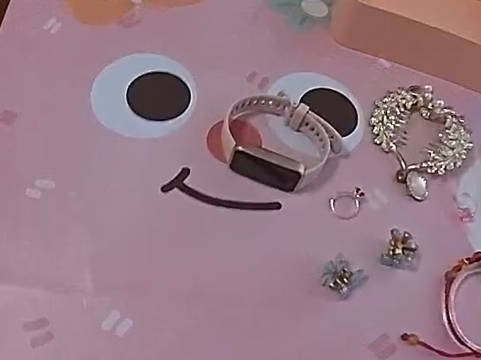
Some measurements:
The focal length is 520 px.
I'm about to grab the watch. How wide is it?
Approximately 70 millimeters.
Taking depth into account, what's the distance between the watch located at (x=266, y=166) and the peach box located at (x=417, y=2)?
Roughly 241 millimeters in a straight line.
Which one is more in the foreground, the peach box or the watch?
The nearer one is the watch.
